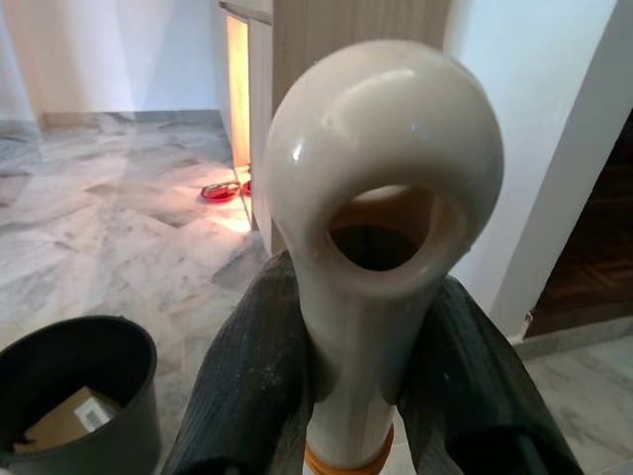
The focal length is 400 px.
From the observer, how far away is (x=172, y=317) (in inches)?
45.62

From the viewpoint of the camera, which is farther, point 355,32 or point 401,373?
point 355,32

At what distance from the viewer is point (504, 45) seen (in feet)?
2.83

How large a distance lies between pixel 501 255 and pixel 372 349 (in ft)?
3.13

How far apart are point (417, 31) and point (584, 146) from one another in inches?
18.33

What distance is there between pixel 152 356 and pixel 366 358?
0.78m

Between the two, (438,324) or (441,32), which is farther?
(441,32)

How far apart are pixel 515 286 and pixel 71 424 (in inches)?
38.88

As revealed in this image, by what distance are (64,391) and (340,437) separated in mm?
928

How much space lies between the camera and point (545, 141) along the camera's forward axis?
814mm

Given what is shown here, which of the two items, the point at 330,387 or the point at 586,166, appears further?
the point at 586,166

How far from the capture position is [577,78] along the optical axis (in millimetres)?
745

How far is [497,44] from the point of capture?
877 millimetres

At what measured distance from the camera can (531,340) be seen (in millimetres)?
1050

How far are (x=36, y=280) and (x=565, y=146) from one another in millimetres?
1488

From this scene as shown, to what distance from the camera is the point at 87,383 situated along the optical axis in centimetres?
83.3

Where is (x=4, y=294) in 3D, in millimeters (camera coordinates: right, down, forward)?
(-943, 175, 1198)

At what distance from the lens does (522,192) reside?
86.6cm

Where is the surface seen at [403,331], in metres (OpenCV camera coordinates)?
(0.013, 0.015, 0.062)

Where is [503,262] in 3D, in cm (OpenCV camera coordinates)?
(42.1, 6.1, 91.9)

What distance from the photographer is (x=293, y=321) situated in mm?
64
